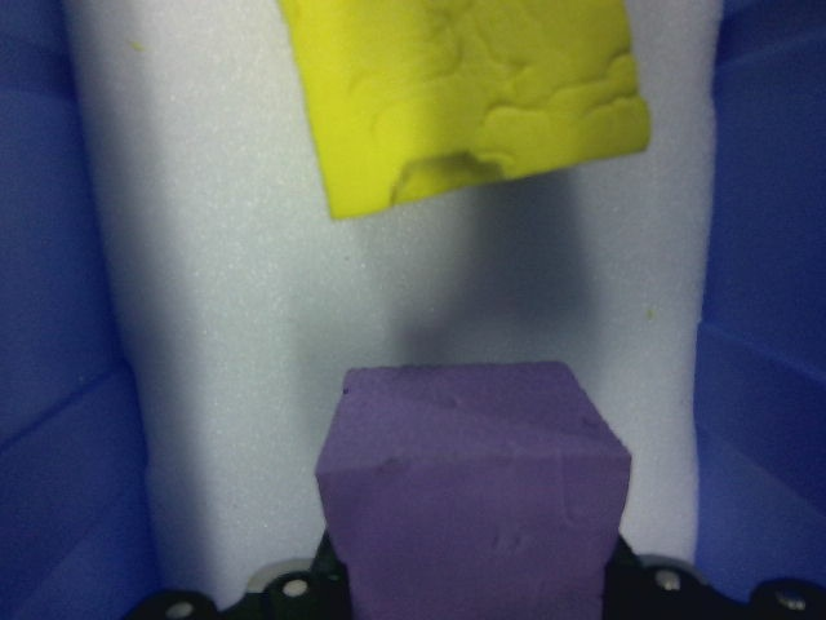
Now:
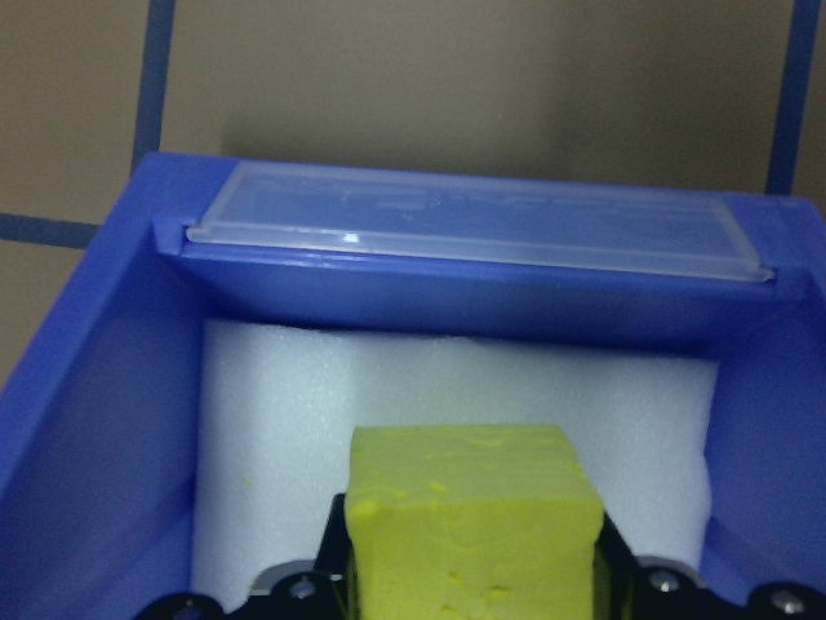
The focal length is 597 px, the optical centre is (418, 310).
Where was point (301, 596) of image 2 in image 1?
on the gripper
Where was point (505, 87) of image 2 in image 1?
out of view
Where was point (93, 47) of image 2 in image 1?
out of view
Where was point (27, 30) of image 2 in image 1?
out of view
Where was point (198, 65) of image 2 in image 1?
out of view
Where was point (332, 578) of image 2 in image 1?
on the gripper
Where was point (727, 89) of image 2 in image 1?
out of view
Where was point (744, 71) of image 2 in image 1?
out of view
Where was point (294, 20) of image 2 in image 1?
out of view
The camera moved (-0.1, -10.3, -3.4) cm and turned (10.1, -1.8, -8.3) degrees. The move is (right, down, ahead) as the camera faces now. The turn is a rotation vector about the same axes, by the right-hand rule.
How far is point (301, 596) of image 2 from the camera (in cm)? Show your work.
Same point in image 1: it moves with the camera, so can't triangulate
Depth ≈ 10.8 cm
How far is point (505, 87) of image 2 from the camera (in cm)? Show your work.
Same point in image 1: out of view, so can't triangulate
Depth ≈ 23.0 cm
